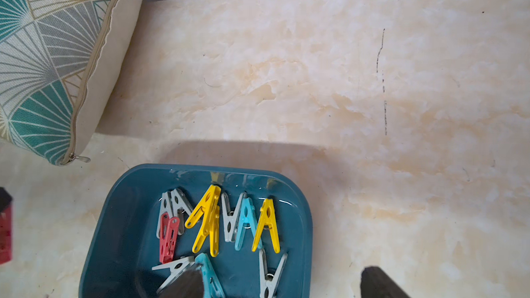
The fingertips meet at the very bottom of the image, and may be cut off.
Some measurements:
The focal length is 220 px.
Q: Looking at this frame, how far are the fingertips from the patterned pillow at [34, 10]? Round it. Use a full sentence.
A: The gap between the jaw tips and the patterned pillow is about 43cm.
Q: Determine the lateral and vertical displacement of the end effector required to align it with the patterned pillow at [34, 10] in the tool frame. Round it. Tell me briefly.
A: Move 31cm to the left and 12cm up.
